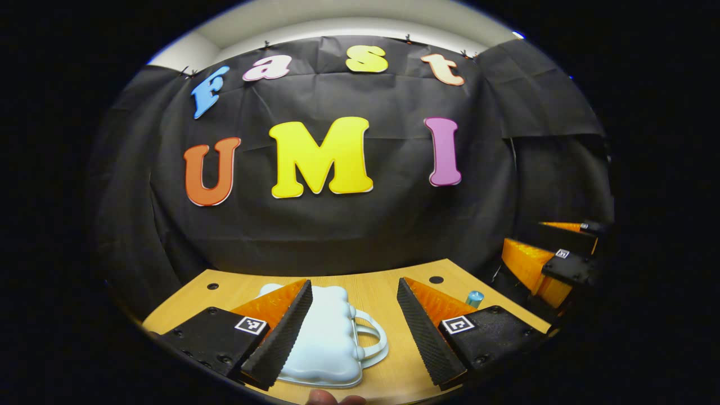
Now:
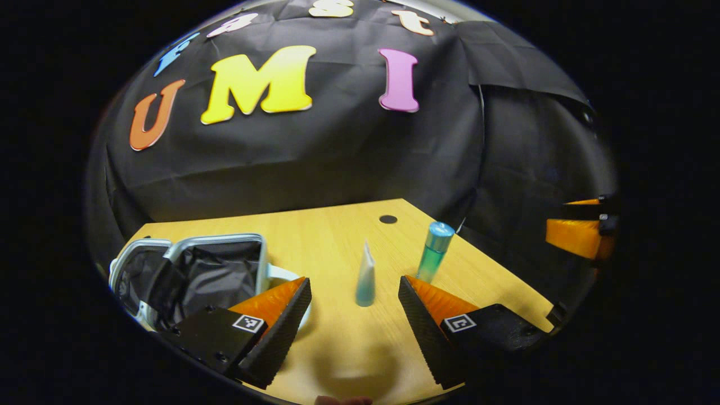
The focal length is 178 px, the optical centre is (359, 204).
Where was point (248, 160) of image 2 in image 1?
[318, 235]
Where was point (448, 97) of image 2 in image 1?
[483, 161]
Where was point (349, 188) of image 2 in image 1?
[406, 256]
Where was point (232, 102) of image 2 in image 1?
[300, 178]
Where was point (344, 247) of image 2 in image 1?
hidden
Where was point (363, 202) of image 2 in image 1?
[415, 264]
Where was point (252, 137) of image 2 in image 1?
[323, 215]
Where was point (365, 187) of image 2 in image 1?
[418, 254]
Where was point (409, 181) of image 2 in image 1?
[453, 245]
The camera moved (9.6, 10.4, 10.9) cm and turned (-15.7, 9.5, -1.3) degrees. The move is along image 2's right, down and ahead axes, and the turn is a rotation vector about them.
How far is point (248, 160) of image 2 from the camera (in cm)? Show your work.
In image 1: (318, 235)
Lens distortion: too large to triangulate
Depth ≈ 43.2 cm
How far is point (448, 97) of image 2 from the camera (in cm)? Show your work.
In image 1: (483, 161)
Lens distortion: too large to triangulate
Depth ≈ 51.9 cm
